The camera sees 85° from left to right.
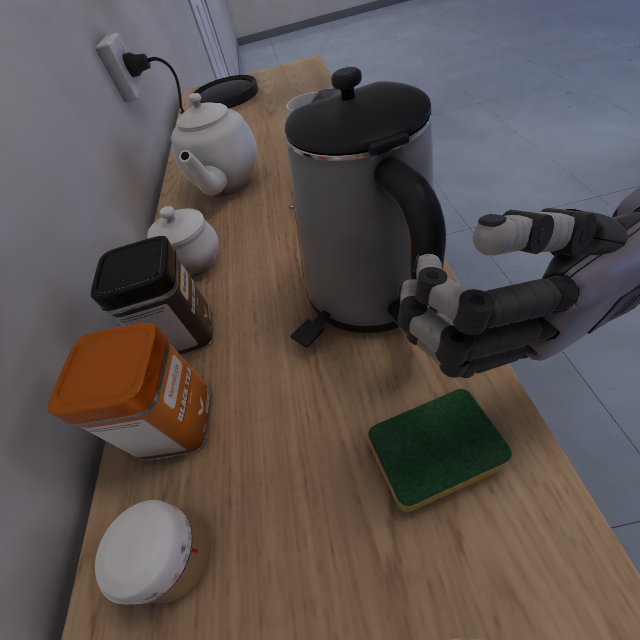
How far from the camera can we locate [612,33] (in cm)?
270.7

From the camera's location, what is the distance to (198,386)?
1.143ft

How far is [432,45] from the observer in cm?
322.3

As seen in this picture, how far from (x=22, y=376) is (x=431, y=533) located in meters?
0.364

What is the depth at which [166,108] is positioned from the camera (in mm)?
889

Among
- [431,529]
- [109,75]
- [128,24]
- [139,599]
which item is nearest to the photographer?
[139,599]

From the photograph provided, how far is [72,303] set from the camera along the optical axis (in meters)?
0.386

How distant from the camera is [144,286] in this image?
0.329m

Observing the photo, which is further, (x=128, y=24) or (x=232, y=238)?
(x=128, y=24)

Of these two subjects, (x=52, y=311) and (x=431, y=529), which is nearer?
(x=431, y=529)

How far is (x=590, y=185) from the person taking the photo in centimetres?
167.6

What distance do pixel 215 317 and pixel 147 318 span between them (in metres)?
0.098

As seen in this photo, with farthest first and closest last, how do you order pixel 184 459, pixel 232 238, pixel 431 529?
pixel 232 238 → pixel 184 459 → pixel 431 529

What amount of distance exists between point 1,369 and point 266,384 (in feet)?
0.733

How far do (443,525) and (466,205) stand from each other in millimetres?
1760

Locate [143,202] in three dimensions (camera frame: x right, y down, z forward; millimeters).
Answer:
(-315, -210, 625)

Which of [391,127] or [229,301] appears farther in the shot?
[229,301]

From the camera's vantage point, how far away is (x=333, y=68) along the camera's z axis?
129.78 inches

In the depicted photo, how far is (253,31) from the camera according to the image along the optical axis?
4.315 metres

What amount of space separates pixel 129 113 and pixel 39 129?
0.309 meters

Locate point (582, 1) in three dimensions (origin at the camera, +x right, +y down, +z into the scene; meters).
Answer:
(2.446, -2.968, 3.262)

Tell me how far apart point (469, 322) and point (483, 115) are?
2675mm

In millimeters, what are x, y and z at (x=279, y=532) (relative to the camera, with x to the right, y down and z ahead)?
(-33, 174, 286)
